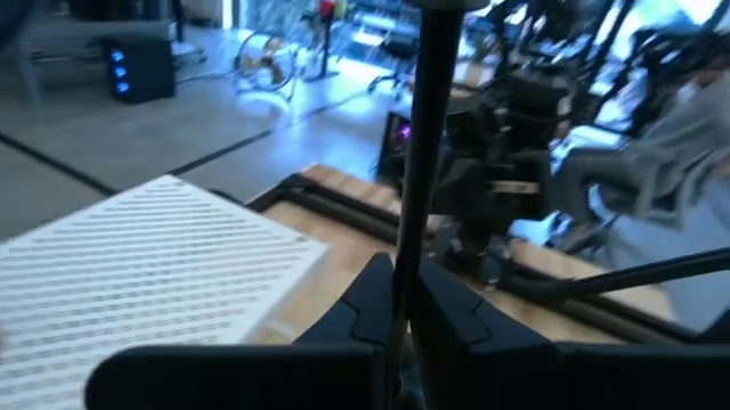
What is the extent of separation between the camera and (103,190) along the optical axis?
217.2cm

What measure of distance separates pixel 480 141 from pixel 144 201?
0.378m

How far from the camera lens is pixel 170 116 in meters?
3.172

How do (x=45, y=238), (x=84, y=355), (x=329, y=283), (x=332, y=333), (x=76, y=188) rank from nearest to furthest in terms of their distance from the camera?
(x=332, y=333) → (x=84, y=355) → (x=45, y=238) → (x=329, y=283) → (x=76, y=188)

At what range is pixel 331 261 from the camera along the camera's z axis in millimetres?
619

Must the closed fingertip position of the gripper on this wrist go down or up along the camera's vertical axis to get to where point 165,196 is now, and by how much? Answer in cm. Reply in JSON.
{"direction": "up", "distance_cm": 3.4}

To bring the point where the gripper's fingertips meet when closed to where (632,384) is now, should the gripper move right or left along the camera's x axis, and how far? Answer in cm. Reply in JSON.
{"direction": "right", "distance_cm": 1.6}

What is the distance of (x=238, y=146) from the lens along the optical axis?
2913mm

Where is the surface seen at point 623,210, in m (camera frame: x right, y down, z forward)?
(1.433, 0.005, 2.049)

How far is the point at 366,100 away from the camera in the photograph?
4.386 metres

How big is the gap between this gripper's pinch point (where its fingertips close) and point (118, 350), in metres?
0.253

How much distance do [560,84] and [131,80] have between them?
374.4 centimetres

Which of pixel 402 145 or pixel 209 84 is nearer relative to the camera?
pixel 402 145

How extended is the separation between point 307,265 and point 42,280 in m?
0.217

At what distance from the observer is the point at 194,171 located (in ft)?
8.165

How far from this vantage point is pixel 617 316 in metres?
0.602

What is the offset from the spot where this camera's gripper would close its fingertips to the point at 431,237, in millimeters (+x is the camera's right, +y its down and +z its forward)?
(104, 31, 547)

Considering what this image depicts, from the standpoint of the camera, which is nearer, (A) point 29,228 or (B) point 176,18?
(A) point 29,228

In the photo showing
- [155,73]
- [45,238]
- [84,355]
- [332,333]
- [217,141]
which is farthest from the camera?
[155,73]

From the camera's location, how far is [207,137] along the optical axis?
2951 mm

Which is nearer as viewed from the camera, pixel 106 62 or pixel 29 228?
pixel 29 228

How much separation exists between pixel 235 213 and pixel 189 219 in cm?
4.8

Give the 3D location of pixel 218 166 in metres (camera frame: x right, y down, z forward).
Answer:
(-1.050, -0.299, 2.600)

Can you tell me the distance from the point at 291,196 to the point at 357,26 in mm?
4848

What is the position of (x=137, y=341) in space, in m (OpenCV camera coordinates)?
(-0.169, 0.097, 0.268)

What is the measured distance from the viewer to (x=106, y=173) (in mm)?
2306

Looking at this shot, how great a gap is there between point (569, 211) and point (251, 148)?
7.562ft
